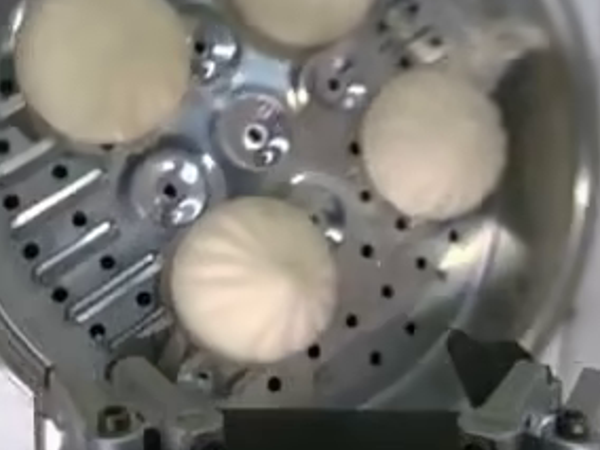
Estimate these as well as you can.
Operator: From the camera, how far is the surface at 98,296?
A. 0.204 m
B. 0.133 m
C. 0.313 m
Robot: C
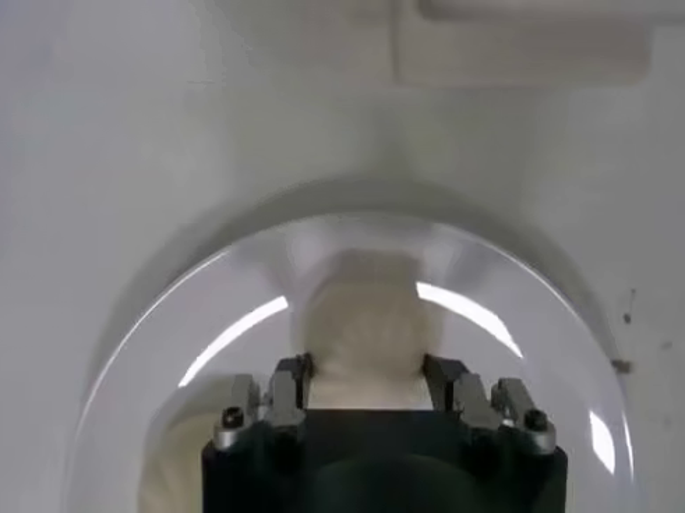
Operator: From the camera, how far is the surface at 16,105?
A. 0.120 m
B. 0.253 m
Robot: B
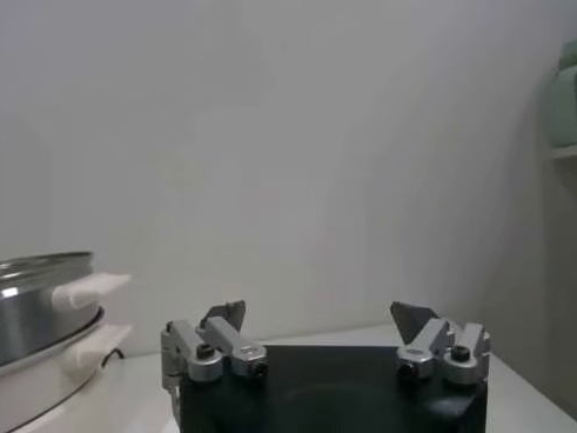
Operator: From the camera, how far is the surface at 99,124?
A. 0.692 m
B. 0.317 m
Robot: A
